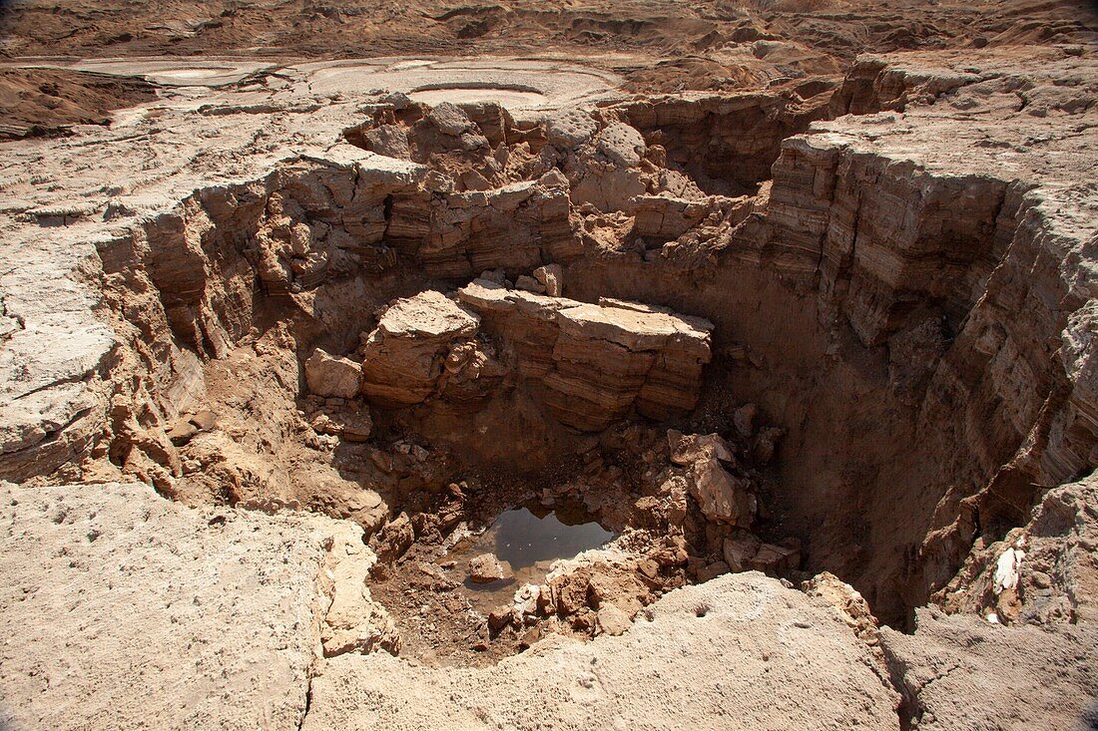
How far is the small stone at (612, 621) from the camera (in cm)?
562.9
